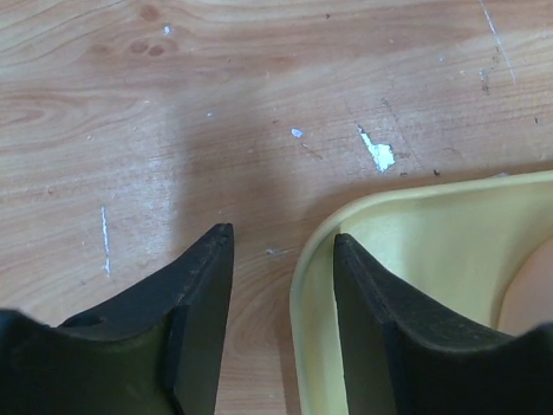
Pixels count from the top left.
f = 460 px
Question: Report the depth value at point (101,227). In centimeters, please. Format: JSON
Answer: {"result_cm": 15.0}

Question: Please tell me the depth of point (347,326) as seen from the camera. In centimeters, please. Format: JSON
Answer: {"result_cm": 11.1}

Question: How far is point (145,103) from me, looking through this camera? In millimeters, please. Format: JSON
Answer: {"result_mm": 143}

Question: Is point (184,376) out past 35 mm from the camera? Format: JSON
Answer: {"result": true}

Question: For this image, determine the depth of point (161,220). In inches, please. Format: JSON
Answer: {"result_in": 5.9}

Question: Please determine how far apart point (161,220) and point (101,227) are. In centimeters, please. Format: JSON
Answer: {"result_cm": 1.9}

